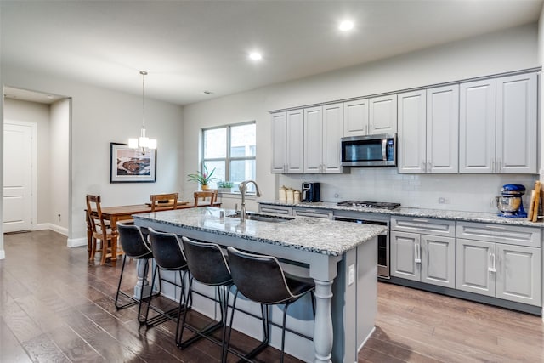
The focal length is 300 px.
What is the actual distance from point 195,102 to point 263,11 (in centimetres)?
414

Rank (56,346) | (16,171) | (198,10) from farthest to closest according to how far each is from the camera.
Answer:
(16,171), (198,10), (56,346)

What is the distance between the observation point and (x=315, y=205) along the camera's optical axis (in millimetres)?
4277

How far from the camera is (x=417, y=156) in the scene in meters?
3.69

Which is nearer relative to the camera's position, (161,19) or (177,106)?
(161,19)

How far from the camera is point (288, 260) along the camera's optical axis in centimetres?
213

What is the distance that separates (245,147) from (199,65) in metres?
1.94

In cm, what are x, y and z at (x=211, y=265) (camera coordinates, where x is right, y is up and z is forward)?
(-42, -58, 207)

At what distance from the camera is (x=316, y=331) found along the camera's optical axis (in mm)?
1824

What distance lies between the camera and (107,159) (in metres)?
5.78

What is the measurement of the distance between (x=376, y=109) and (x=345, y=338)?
2968 mm

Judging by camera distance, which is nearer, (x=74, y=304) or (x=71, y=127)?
(x=74, y=304)

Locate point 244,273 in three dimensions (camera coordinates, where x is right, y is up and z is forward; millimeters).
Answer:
(-169, -562, 1823)

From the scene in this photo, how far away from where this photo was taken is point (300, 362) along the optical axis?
2127mm

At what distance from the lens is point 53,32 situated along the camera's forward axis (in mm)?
3439

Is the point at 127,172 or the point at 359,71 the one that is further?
the point at 127,172

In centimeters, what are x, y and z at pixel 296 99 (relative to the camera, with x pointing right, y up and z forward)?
(41, 141, 510)

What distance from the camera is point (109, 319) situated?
2723 millimetres

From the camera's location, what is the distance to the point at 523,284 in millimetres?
2812

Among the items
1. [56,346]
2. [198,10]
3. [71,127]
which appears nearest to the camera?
[56,346]

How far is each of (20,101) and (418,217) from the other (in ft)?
26.7

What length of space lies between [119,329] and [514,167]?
4115 millimetres

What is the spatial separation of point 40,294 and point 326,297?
3.26 meters
